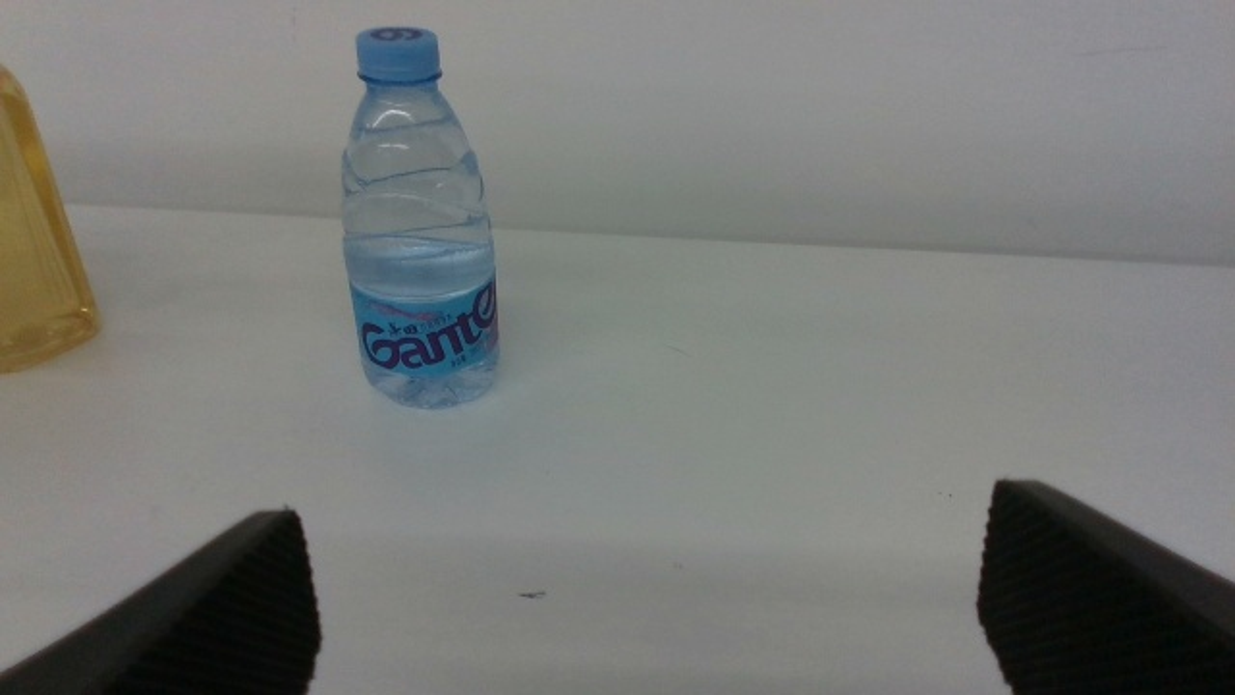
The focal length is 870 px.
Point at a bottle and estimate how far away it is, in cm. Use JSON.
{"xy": [417, 238], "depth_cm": 36.7}
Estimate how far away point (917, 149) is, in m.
0.617
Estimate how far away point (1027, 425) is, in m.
0.430
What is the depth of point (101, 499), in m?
0.352
